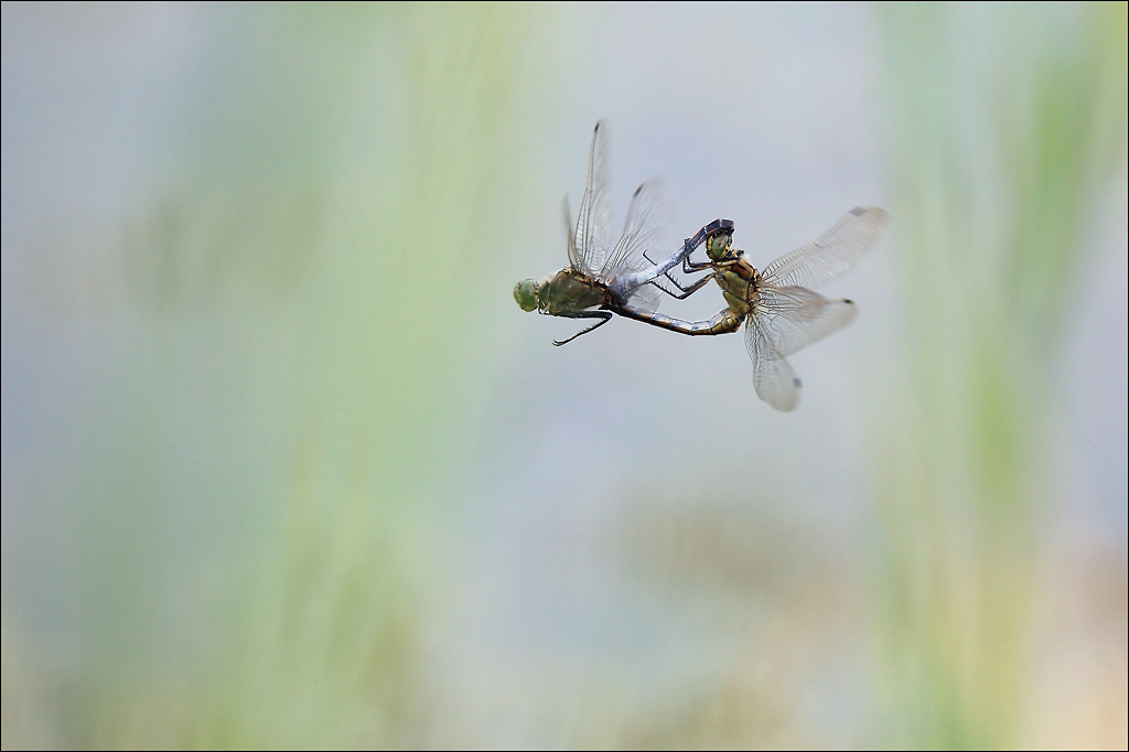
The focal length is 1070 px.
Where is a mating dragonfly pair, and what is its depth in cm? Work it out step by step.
Location: (727, 266)
Edges: (520, 282), (852, 307)
Span in pixels = √((852 - 520)² + (307 - 282)²) = 333 px
Actual span ≈ 7.0 cm
Distance = focal length · actual span / span in pixels = 1070 · 7.0 / 333 = 22.5 cm
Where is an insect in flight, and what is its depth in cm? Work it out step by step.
Location: (777, 299)
Edges: (683, 333), (885, 223)
Span in pixels = √((885 - 683)² + (333 - 223)²) = 230 px
Actual span ≈ 4.9 cm
Distance = focal length · actual span / span in pixels = 1070 · 4.9 / 230 = 22.8 cm
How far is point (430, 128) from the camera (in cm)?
31.3
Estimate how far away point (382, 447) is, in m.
0.301
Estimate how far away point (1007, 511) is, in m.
0.312
